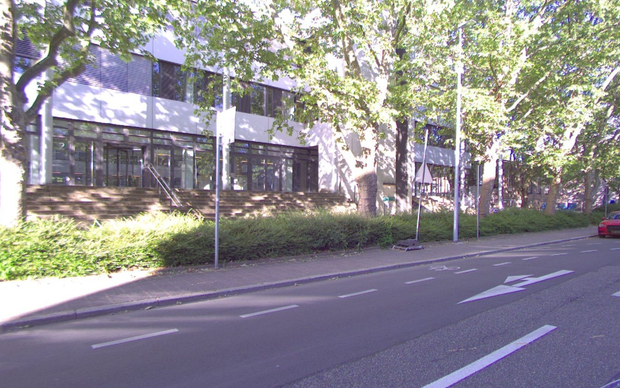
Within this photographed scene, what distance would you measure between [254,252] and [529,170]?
47.0 metres

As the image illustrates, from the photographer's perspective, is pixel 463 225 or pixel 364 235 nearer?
pixel 364 235

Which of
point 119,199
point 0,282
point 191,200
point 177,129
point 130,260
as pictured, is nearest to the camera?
point 0,282

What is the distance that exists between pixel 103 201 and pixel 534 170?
5640 centimetres

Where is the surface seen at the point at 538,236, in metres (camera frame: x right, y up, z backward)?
(10.94, -1.96, -18.27)

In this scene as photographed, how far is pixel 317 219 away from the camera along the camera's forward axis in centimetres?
1166

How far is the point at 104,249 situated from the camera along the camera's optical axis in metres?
7.58

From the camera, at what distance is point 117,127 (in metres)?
23.9

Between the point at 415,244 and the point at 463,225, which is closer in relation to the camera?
the point at 415,244

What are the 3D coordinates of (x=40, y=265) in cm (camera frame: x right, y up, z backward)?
(-486, -124, -677)

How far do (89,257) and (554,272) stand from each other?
1008 centimetres

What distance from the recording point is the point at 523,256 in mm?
11838

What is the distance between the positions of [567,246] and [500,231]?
3.75 meters

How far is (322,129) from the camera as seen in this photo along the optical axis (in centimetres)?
2572

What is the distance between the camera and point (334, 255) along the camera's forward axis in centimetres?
1101

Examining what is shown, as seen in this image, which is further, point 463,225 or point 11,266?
point 463,225

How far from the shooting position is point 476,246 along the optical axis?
14129mm

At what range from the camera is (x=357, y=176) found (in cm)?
1357

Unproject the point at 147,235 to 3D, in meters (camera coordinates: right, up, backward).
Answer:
(-3.61, -0.88, -8.36)

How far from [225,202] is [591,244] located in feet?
50.7

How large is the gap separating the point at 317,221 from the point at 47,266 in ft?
22.3

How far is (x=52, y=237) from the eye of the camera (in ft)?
23.8

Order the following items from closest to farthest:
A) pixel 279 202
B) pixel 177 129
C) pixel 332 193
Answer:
1. pixel 279 202
2. pixel 177 129
3. pixel 332 193
